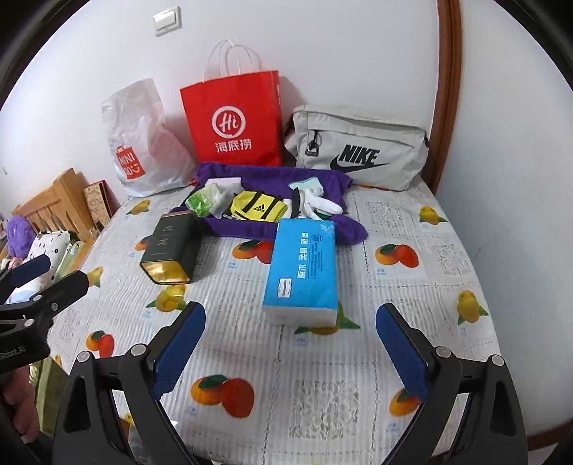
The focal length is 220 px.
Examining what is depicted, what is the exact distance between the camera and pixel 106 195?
0.69 meters

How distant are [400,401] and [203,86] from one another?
0.69m

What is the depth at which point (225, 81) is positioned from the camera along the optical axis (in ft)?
1.27

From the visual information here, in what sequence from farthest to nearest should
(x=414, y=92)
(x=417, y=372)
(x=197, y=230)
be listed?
(x=414, y=92) → (x=197, y=230) → (x=417, y=372)

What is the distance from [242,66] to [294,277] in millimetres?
570

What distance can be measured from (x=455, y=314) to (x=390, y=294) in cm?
12.1

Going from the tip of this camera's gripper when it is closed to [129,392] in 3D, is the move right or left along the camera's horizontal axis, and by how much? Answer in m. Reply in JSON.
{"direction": "left", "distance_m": 0.052}

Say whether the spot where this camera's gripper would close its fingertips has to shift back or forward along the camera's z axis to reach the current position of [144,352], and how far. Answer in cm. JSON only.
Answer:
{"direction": "back", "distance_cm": 6.6}

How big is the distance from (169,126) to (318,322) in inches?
27.41

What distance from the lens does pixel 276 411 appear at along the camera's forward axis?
0.658 ft

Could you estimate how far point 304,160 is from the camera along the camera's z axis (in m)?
0.51

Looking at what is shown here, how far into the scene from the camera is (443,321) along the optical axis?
260 mm

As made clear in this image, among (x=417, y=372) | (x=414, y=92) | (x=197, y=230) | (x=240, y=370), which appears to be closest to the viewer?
(x=417, y=372)

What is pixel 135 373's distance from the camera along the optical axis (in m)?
0.05

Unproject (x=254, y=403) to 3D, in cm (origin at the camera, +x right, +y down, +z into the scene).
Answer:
(-4.4, 19.0, 20.8)

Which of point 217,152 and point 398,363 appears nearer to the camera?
point 398,363

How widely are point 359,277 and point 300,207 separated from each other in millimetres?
158

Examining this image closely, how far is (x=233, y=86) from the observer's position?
397 millimetres

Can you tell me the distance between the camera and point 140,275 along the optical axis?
0.35 meters

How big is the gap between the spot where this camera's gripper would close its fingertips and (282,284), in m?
0.13

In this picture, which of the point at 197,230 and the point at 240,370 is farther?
the point at 197,230

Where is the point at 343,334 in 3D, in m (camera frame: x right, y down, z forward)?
(0.068, 0.120, 0.268)

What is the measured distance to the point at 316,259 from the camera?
0.933 ft

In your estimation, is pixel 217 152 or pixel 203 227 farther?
pixel 217 152

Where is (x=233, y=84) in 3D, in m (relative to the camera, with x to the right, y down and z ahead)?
(-0.132, -0.362, 0.395)

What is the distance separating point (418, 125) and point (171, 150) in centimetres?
63.1

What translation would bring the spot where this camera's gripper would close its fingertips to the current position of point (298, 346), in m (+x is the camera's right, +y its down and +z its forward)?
(0.008, 0.096, 0.131)
